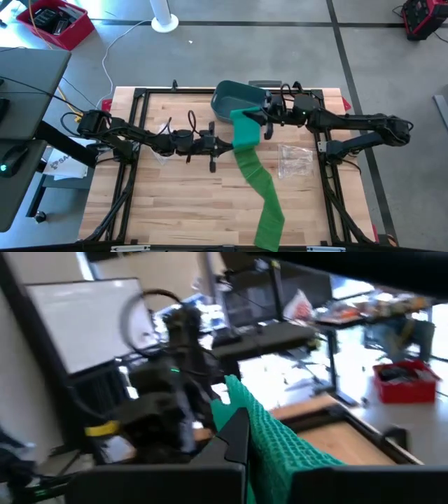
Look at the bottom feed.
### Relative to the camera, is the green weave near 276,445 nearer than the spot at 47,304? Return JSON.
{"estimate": true}

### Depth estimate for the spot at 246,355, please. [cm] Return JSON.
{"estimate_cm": 94.1}

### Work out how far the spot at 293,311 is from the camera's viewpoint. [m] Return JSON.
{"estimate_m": 3.094}

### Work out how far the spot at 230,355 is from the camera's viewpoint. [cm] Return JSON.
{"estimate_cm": 94.2}

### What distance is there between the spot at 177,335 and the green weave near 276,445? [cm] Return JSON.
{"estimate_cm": 41.5}

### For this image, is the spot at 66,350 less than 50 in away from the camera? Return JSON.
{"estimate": false}

